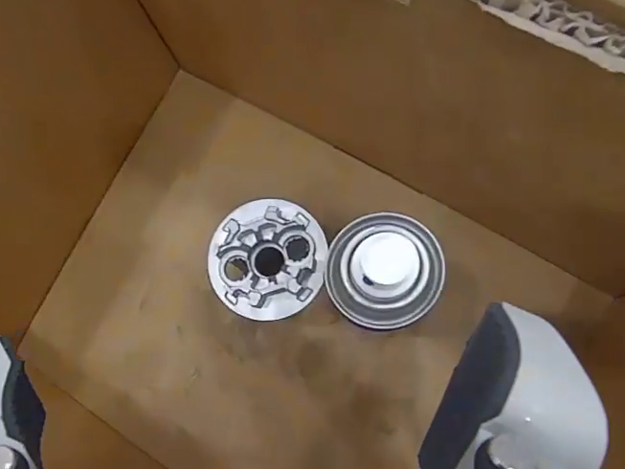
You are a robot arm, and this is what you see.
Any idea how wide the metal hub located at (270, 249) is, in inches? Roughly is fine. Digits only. 2
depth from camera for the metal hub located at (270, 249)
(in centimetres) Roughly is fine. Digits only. 22
